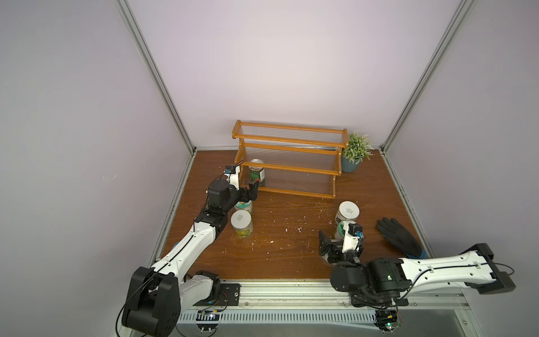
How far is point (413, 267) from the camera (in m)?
0.484
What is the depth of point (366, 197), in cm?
101.7
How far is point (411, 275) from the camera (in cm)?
47.5
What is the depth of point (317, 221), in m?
0.942
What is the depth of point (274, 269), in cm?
81.0
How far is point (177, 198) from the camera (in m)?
1.073
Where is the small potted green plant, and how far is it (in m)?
(359, 149), 0.981 m
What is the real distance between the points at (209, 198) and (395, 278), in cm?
53.3
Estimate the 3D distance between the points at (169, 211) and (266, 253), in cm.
55.4
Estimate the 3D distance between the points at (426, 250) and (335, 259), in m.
0.554
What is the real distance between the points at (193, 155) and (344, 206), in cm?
91.1
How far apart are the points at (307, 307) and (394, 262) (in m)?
0.396
